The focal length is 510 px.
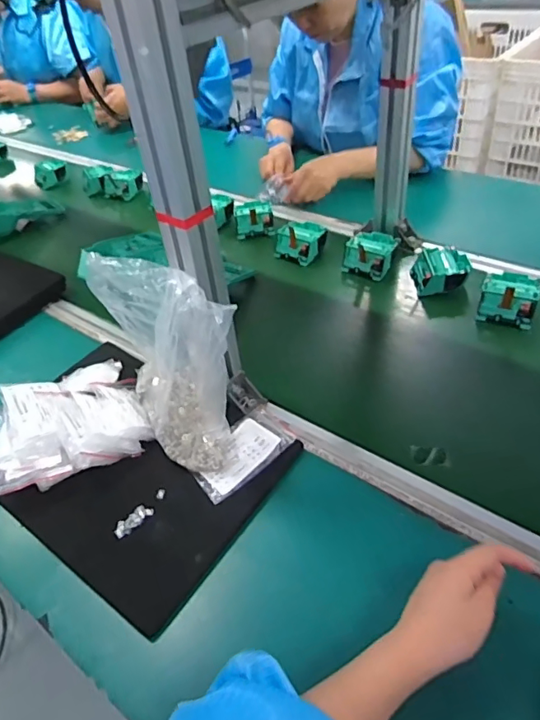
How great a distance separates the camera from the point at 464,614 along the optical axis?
383mm

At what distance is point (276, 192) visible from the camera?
1.041 meters

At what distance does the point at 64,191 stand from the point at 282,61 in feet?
1.980

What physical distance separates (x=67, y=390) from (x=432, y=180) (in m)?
0.864

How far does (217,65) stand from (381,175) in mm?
797

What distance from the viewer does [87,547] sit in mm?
517

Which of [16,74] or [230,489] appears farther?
[16,74]

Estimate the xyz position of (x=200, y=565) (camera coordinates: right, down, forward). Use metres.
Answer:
(-0.068, 0.202, 0.499)

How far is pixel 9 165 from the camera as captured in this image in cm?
140.4

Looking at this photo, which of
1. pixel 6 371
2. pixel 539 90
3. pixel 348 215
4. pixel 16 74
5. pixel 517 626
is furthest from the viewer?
pixel 16 74

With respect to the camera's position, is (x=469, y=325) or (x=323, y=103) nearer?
(x=469, y=325)

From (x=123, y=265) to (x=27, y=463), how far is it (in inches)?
9.59

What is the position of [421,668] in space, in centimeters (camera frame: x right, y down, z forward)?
(11.0, 22.6, 37.4)

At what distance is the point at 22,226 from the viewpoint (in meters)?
1.105

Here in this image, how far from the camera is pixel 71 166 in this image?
4.093 ft

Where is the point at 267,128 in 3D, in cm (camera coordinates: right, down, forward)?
(-0.7, -55.8, 122.5)

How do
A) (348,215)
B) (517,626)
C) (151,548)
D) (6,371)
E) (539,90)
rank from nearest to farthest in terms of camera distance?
(517,626) < (151,548) < (6,371) < (348,215) < (539,90)

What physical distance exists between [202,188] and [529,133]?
4.371ft

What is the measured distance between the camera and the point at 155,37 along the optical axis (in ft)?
1.259

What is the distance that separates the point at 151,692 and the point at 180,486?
0.633ft

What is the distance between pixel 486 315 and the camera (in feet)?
2.359

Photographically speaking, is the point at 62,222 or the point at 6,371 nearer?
the point at 6,371

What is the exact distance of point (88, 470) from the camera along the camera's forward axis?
56.7cm
